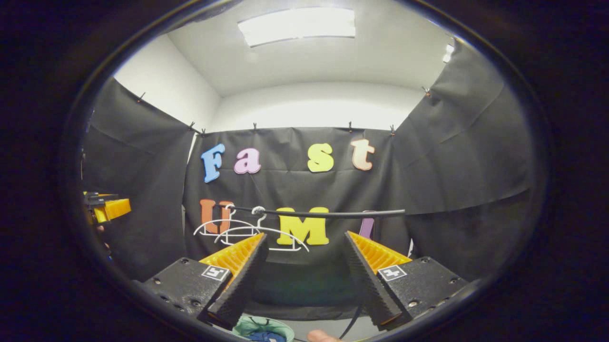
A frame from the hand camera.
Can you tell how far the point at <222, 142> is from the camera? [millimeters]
1107 mm

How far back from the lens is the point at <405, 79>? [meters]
1.626 m

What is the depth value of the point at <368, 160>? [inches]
42.8 in

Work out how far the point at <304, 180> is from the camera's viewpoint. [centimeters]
103.3 cm

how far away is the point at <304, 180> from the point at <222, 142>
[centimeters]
76.4 cm

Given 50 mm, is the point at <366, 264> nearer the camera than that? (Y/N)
N

